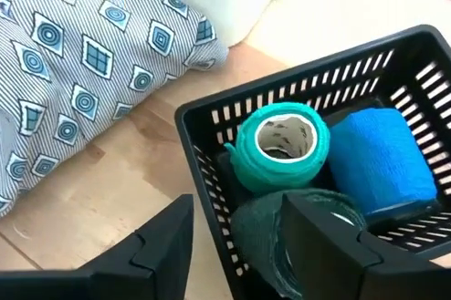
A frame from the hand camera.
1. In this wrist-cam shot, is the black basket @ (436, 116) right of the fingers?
yes
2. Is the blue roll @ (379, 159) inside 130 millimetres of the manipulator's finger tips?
yes
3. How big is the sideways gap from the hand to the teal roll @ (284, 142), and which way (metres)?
0.028 metres right
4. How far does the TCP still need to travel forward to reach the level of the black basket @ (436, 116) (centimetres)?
7.9 centimetres
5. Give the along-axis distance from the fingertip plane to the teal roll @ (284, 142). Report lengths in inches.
2.7 inches
